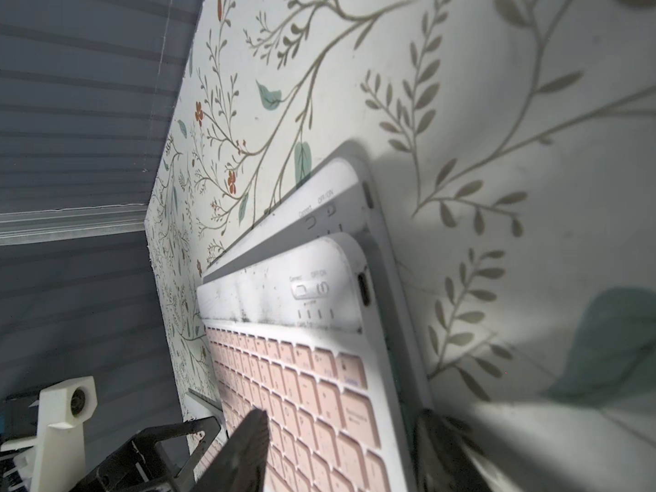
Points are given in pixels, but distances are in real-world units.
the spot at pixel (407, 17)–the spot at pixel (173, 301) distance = 498 millimetres
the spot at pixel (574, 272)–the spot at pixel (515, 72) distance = 40 millimetres
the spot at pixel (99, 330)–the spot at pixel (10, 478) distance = 471 millimetres
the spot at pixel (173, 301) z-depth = 486 millimetres
